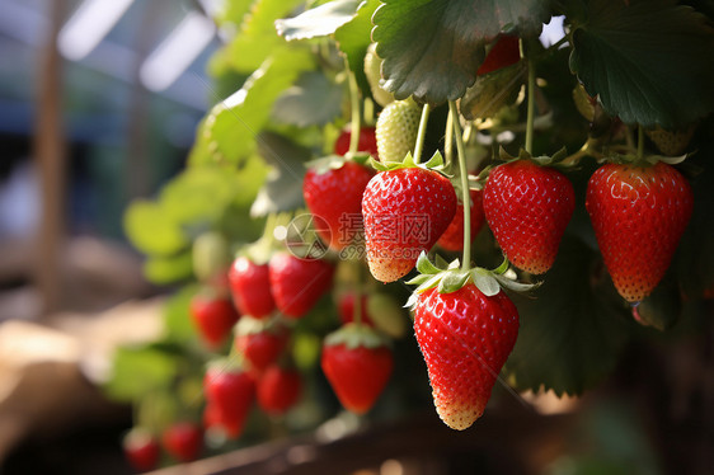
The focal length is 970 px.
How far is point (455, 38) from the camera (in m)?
0.276
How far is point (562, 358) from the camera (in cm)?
37.9
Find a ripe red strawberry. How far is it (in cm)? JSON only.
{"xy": [464, 348], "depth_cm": 28.7}
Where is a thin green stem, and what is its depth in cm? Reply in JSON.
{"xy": [463, 187], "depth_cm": 28.5}
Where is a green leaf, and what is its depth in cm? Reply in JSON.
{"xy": [569, 325], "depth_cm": 37.3}
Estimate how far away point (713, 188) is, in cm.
32.7
